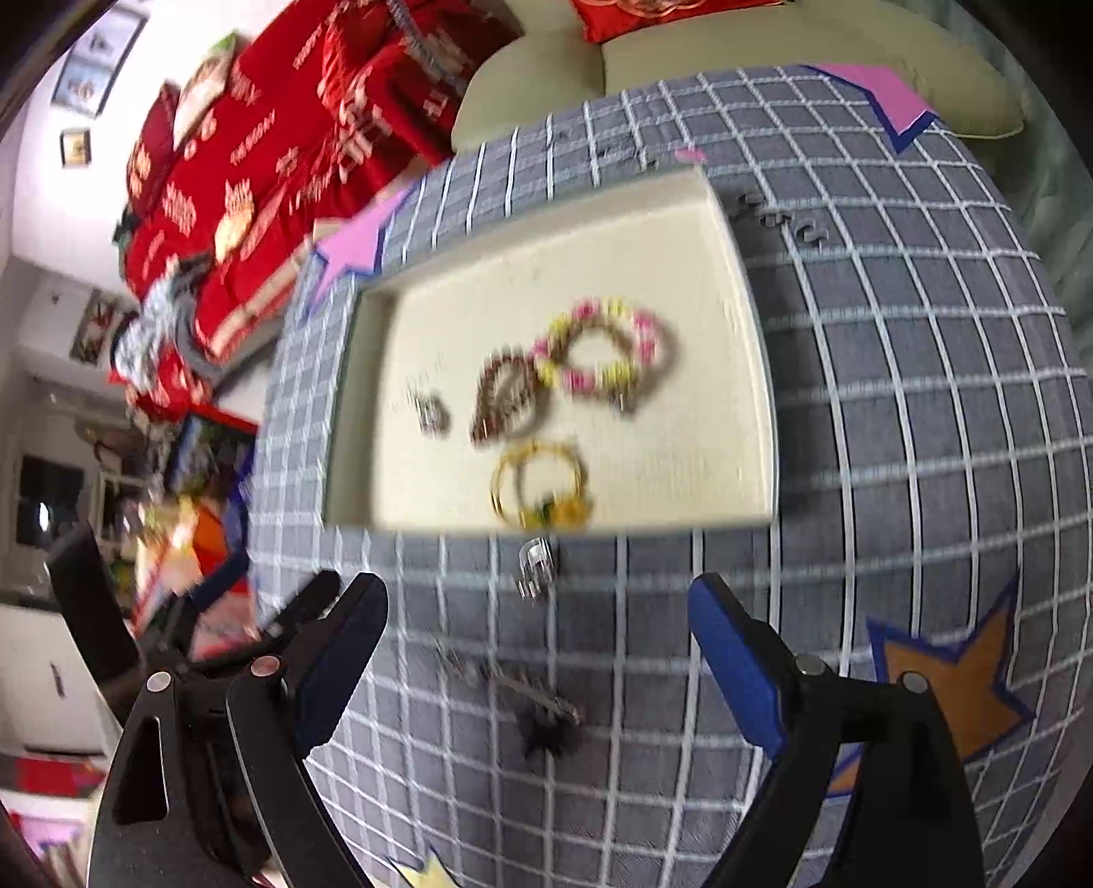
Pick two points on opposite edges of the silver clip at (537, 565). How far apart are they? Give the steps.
True size ≈ 3.7 cm
Endpoints: (534, 600), (540, 537)
Size in pixels = √((540 - 534)² + (600 - 537)²) = 63 px
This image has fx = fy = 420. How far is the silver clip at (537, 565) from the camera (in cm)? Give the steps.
Distance from the camera = focal length · true size / size in pixels = 420 · 3.7 / 63 = 24.7 cm
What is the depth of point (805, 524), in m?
0.17
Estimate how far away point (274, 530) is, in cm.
38.6
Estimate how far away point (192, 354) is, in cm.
129.4
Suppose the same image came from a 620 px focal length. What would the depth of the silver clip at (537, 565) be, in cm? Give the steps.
Distance from the camera = focal length · true size / size in pixels = 620 · 3.7 / 63 = 36.4 cm
